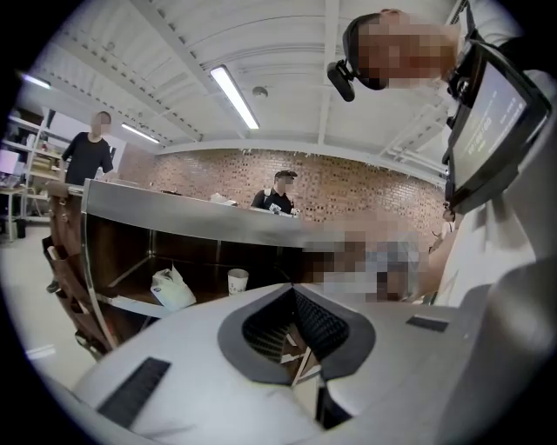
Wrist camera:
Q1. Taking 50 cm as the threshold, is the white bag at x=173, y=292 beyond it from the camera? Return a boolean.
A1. False

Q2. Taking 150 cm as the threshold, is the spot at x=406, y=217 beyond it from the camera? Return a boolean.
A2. True

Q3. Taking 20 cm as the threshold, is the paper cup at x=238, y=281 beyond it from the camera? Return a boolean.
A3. True

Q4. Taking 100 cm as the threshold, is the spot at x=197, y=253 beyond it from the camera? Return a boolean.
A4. False

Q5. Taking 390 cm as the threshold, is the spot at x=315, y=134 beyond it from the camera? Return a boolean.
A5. False

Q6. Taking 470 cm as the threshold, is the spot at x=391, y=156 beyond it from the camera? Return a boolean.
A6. False

